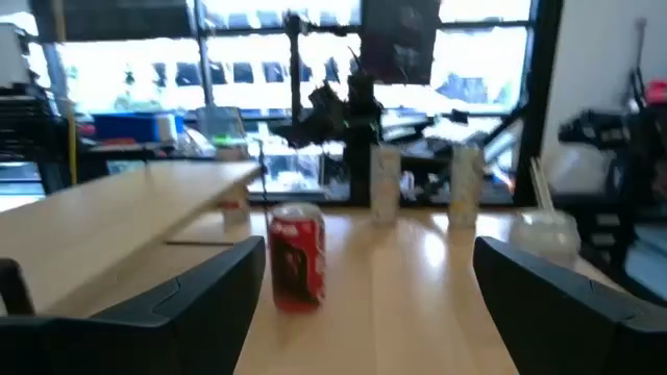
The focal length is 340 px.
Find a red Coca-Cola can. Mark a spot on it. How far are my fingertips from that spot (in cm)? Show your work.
Where the fingertips would meet: at (368, 249), depth ≈ 11.0 cm
Red Coca-Cola can: at (297, 222), depth ≈ 36.7 cm
Ahead = object depth − fingertip depth = 36.7 − 11.0 = 25.7 cm
Right of the fingertips ≈ -5.3 cm
Down from the fingertips ≈ 1.5 cm
Total distance = √(ahead² + right² + down²) = √(25.7² + (-5.3)² + 1.5²) = 26.3 cm
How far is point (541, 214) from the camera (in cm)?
36.4
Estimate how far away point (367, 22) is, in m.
1.07
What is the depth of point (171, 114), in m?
2.41
